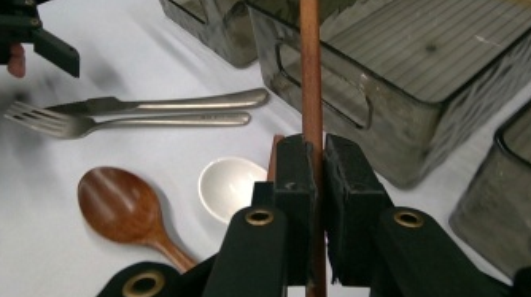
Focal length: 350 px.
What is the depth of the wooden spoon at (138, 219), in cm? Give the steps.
True size ≈ 3.4 cm
Edges: (128, 242), (152, 190)
Apparent size = √((152 - 128)² + (242 - 190)²) = 57 px
Distance = focal length · true size / apparent size = 350 · 3.4 / 57 = 20.9 cm
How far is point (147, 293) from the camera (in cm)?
5.3
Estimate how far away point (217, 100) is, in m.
0.28
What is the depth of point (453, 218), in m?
0.19
